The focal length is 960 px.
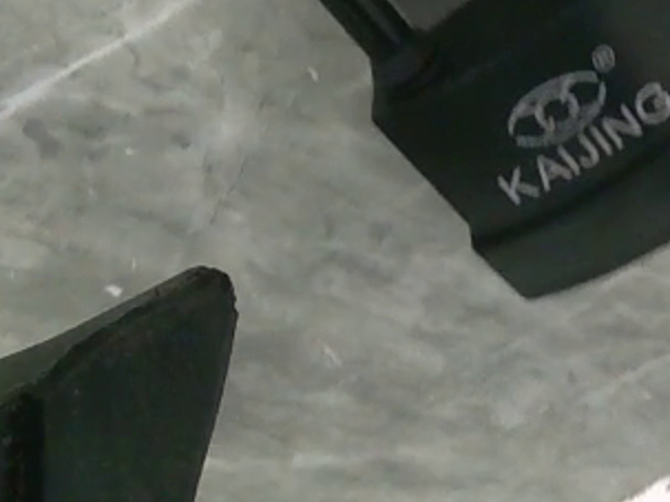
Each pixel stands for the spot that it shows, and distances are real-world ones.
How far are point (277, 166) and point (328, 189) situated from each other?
0.011 metres

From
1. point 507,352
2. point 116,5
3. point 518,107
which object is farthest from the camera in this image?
point 507,352

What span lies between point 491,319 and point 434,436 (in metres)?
0.044

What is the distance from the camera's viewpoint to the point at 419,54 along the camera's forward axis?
0.494 ft

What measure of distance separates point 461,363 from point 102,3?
0.366 feet

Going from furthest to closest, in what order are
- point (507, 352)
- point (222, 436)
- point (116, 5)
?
point (222, 436) → point (507, 352) → point (116, 5)

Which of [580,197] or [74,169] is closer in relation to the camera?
[580,197]

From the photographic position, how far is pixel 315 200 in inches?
7.61

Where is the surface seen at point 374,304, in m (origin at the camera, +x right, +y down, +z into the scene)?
(0.010, 0.011, 0.212)

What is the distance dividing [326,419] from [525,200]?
0.100 metres

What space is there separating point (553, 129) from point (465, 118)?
14mm

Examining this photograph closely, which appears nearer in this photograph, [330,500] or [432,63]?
[432,63]

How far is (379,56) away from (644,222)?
0.052 m

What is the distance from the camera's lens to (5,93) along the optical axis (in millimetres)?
180

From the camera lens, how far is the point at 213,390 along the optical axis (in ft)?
0.492

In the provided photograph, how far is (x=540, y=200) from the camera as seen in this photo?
0.513 ft

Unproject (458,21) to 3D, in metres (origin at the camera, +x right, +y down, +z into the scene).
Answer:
(0.020, -0.038, 0.154)

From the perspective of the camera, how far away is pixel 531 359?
22.3 cm

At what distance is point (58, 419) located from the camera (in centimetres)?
10.5

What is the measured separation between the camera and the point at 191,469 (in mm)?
141

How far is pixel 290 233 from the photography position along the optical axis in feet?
0.655

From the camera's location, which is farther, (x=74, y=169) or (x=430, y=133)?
(x=74, y=169)

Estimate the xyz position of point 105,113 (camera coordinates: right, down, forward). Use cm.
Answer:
(-4.0, -2.5, 18.2)
